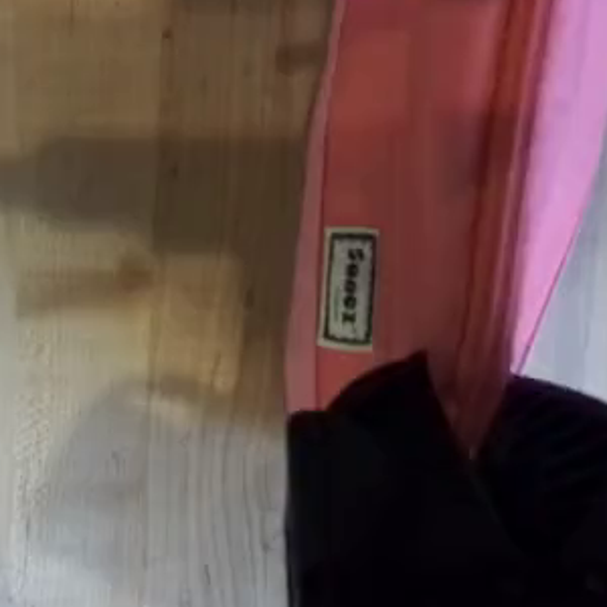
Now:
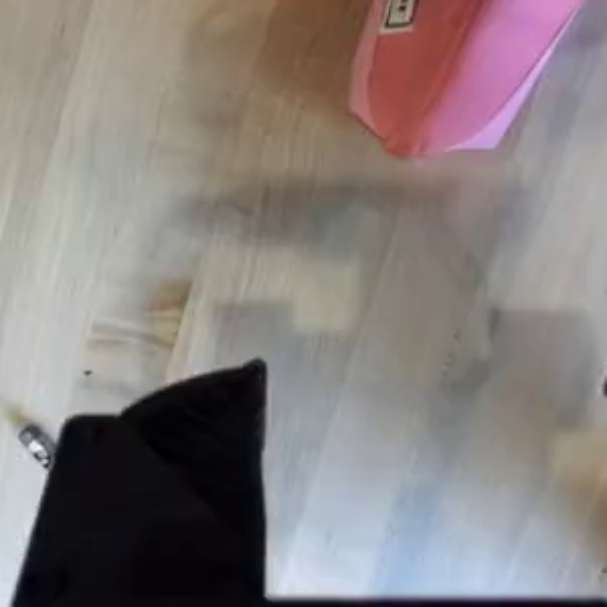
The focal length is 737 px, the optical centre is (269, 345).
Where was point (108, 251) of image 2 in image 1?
out of view
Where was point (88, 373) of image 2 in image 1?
out of view
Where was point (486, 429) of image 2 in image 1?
out of view
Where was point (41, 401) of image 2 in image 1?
out of view
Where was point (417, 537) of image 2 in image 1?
out of view
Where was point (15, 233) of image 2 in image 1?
out of view
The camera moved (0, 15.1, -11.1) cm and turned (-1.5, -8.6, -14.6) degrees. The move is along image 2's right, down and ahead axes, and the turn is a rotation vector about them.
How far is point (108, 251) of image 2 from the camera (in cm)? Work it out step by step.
Same point in image 1: out of view, so can't triangulate
Depth ≈ 39.3 cm
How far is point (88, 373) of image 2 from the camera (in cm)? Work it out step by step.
Same point in image 1: out of view, so can't triangulate
Depth ≈ 40.0 cm
